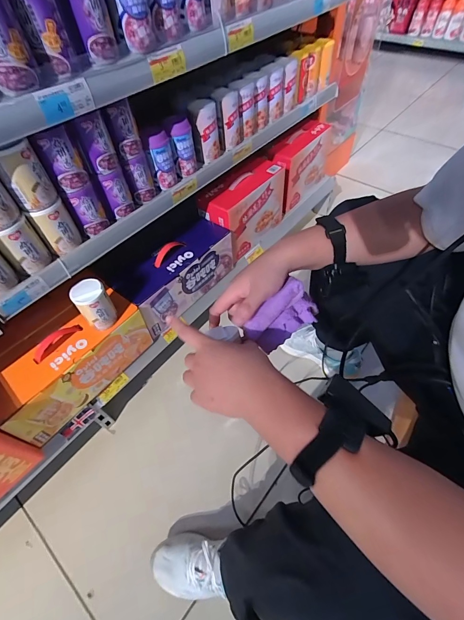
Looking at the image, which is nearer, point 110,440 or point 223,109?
point 223,109

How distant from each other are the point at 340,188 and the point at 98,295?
1.22 m

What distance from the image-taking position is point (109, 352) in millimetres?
686

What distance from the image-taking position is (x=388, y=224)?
0.43m

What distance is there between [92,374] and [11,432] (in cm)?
17.1

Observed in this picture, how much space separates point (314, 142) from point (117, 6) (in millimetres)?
702

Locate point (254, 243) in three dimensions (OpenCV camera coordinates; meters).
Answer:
(0.073, -0.217, 0.990)

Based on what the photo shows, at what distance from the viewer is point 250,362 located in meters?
0.33

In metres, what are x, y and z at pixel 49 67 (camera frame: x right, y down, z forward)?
(-0.243, -0.323, 0.406)

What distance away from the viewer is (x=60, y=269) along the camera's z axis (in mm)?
564

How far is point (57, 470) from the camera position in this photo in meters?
0.79

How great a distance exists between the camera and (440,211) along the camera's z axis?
37.9 centimetres

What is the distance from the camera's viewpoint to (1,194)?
453 millimetres

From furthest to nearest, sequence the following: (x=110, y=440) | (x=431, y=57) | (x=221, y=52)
1. (x=431, y=57)
2. (x=110, y=440)
3. (x=221, y=52)

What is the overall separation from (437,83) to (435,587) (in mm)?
2750

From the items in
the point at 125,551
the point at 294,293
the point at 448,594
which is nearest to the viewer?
the point at 448,594

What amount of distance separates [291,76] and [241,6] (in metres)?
0.28

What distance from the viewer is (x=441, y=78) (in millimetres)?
2026

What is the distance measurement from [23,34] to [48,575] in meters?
1.22

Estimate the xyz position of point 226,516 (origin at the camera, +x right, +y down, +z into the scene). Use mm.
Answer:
(-12, 486, 717)

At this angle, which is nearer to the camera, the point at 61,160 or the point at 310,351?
the point at 61,160

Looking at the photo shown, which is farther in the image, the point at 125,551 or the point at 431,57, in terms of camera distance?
the point at 431,57

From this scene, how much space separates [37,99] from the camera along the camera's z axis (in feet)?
1.33
